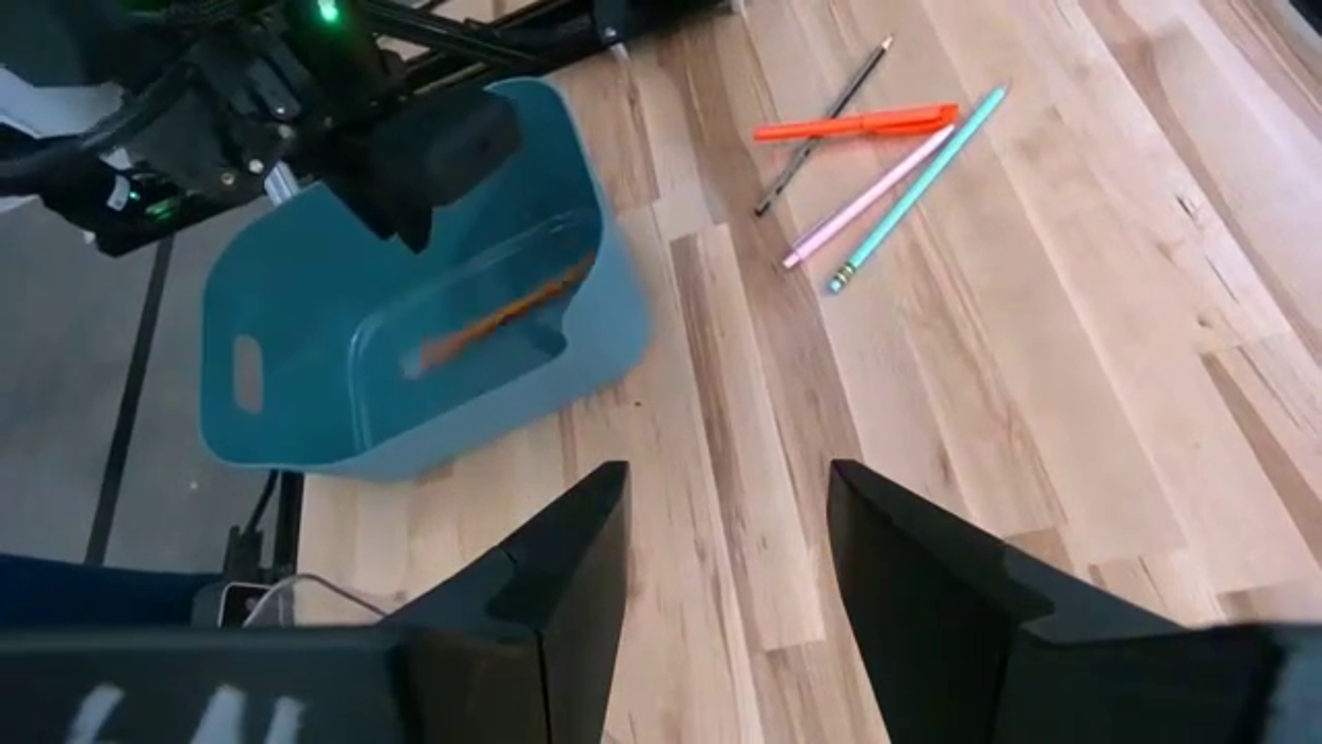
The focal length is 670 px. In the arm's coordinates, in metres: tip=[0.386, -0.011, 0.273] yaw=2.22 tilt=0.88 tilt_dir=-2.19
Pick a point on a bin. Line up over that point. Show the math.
Bin: at (600, 321)
Where the gripper would land: (874, 639)
Error right in the picture ≈ -0.123 m
Error up in the picture ≈ 0.162 m
Picture right, in the arm's axes = (cos(yaw), sin(yaw)) = (cos(2.22), sin(2.22)) = (-0.605, 0.797)
Picture up, in the arm's axes = (-sin(yaw), cos(yaw)) = (-0.797, -0.605)
Move = error right × picture right + error up × picture up = -0.123 × (-0.605, 0.797) + 0.162 × (-0.797, -0.605) = (-0.055, -0.196) m
Goal = tip + move = (0.386, -0.011) + (-0.055, -0.196) = (0.331, -0.207) m
Length of the move = √((-0.055)² + (-0.196)²) = 0.204 m
Lined up before moving (within 0.02 m)? 0.204 ≥ 0.02, so no
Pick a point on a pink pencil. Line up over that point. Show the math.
Pink pencil: at (866, 201)
Where the gripper would land: (874, 639)
Error right in the picture ≈ 0.030 m
Error up in the picture ≈ 0.269 m
Picture right, in the arm's axes = (cos(yaw), sin(yaw)) = (cos(2.22), sin(2.22)) = (-0.605, 0.797)
Picture up, in the arm's axes = (-sin(yaw), cos(yaw)) = (-0.797, -0.605)
Move = error right × picture right + error up × picture up = 0.030 × (-0.605, 0.797) + 0.269 × (-0.797, -0.605) = (-0.233, -0.139) m
Goal = tip + move = (0.386, -0.011) + (-0.233, -0.139) = (0.153, -0.150) m
Length of the move = √((-0.233)² + (-0.139)²) = 0.271 m
Lined up before moving (within 0.02 m)? 0.271 ≥ 0.02, so no
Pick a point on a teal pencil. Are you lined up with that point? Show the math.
Teal pencil: at (924, 182)
Where the gripper would land: (874, 639)
Error right in the picture ≈ 0.067 m
Error up in the picture ≈ 0.274 m
Picture right, in the arm's axes = (cos(yaw), sin(yaw)) = (cos(2.22), sin(2.22)) = (-0.605, 0.797)
Picture up, in the arm's axes = (-sin(yaw), cos(yaw)) = (-0.797, -0.605)
Move = error right × picture right + error up × picture up = 0.067 × (-0.605, 0.797) + 0.274 × (-0.797, -0.605) = (-0.259, -0.112) m
Goal = tip + move = (0.386, -0.011) + (-0.259, -0.112) = (0.127, -0.123) m
Length of the move = √((-0.259)² + (-0.112)²) = 0.282 m
Lined up (within 0.02 m)? 0.282 ≥ 0.02, so no
